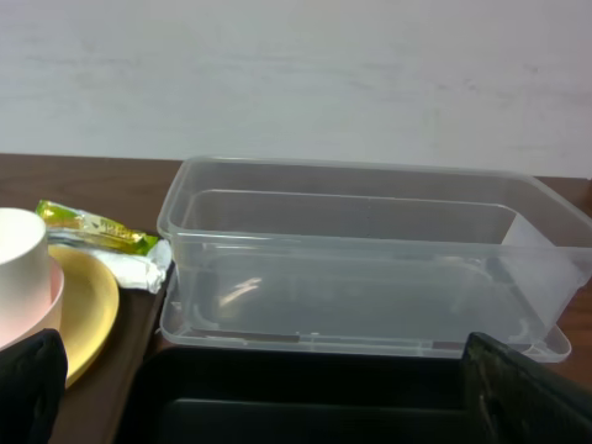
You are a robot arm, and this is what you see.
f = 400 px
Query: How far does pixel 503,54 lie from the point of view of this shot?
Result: 56.2 centimetres
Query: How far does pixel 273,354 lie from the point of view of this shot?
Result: 27.6 centimetres
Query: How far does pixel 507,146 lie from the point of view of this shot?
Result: 63.0 centimetres
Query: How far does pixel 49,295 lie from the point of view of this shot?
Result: 26.7 centimetres
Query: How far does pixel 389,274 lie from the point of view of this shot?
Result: 29.0 centimetres
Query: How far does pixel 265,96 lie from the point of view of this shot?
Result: 56.2 centimetres
